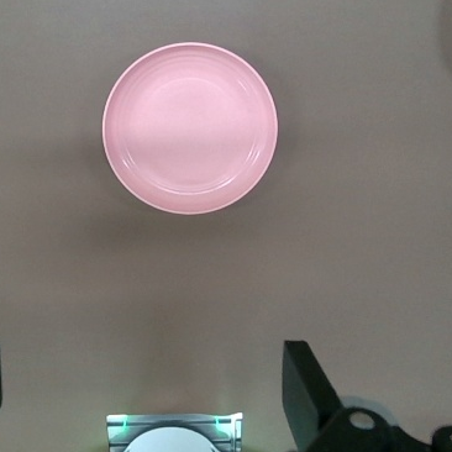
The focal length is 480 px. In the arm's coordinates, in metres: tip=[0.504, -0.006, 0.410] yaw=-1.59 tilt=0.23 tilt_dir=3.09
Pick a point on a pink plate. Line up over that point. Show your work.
Pink plate: pixel (189, 115)
Where the gripper would land: (166, 114)
Offset right in the picture ~ 0.028 m
Offset up in the picture ~ -0.001 m
Picture right, in the arm's axes = (cos(yaw), sin(yaw)) = (cos(-1.59), sin(-1.59)) = (-0.019, -1.000)
Picture up, in the arm's axes = (-sin(yaw), cos(yaw)) = (1.000, -0.019)
Move = offset right * picture right + offset up * picture up = 0.028 * (-0.019, -1.000) + (-0.001) * (1.000, -0.019) = (-0.002, -0.028) m
Goal = tip + move = (0.504, -0.006) + (-0.002, -0.028) = (0.502, -0.034) m
Distance to move = sqrt((-0.002)**2 + (-0.028)**2) = 0.028 m
Lined up already (within 0.02 m)? 0.028 >= 0.02, so no
